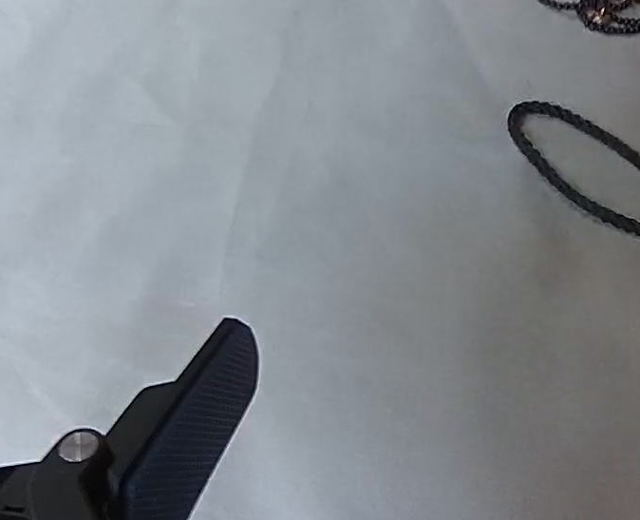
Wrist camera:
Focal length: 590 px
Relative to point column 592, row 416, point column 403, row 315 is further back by 1 inch.
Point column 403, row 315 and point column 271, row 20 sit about 7 inches from each other.
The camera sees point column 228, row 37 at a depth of 11 inches.
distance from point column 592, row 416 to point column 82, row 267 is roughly 8 inches
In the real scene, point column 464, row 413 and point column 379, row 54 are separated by 6 inches, point to point.
